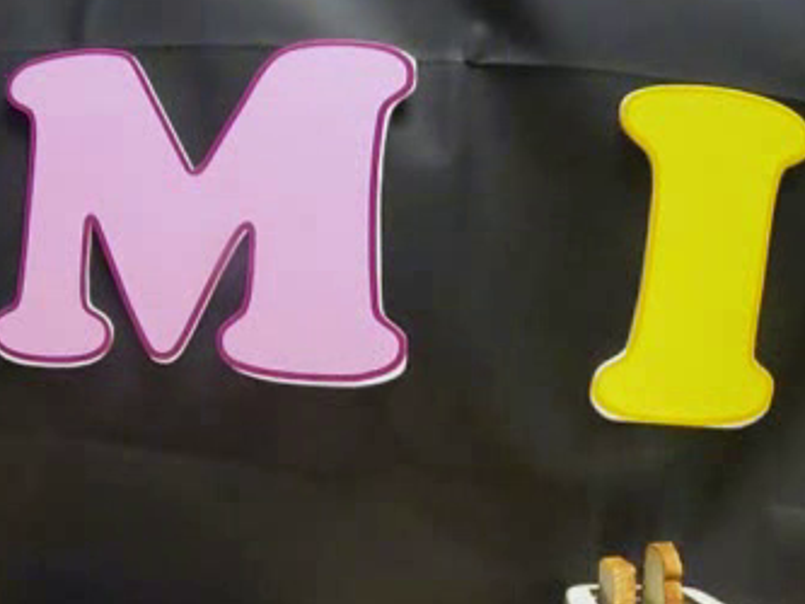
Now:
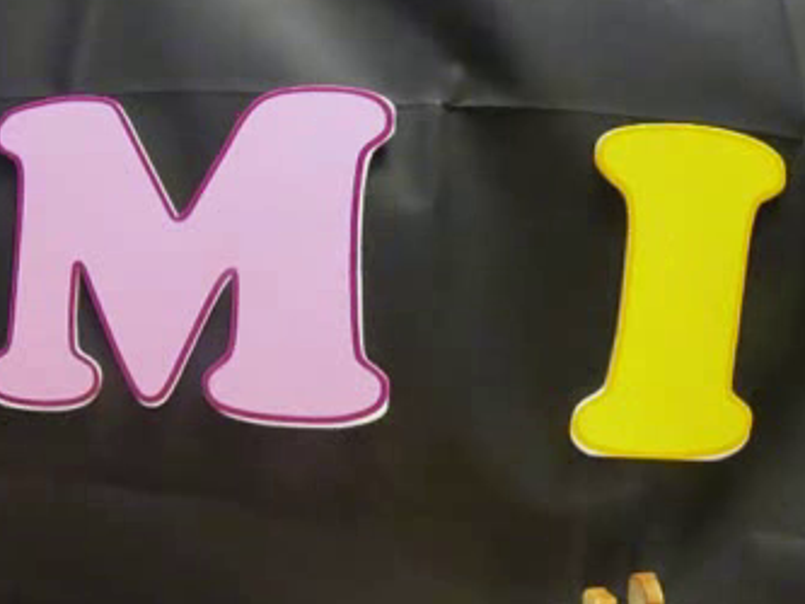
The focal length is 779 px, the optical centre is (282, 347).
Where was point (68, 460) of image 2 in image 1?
[79, 420]
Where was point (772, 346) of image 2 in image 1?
[792, 316]
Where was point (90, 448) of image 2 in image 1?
[101, 407]
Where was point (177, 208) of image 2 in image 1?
[193, 162]
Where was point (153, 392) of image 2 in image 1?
[166, 349]
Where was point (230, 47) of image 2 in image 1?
[248, 1]
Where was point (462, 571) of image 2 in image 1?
[478, 537]
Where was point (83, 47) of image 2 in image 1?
[97, 1]
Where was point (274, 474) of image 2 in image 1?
[288, 435]
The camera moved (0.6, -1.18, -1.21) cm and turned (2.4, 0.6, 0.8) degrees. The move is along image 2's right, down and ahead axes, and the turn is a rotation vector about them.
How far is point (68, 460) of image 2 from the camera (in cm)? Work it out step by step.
Same point in image 1: (79, 420)
Lens distortion: too large to triangulate
Estimated depth ≈ 65.3 cm
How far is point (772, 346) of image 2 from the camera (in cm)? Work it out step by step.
Same point in image 1: (792, 316)
Lens distortion: too large to triangulate
Estimated depth ≈ 49.3 cm
